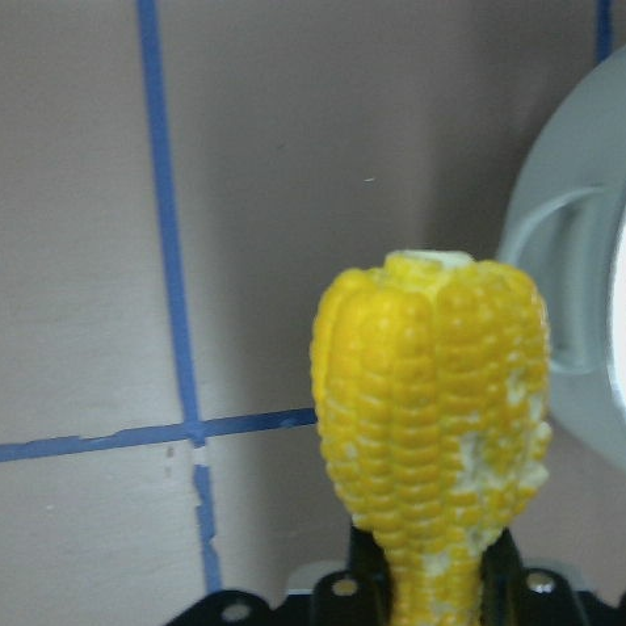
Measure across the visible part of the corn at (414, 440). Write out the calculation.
Real size ≈ 4.8 cm
Edges: (322, 444), (549, 436)
Apparent size = √((549 − 322)² + (444 − 436)²) = 227 px
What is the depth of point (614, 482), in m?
0.39
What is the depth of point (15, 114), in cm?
30.7
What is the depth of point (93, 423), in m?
0.34
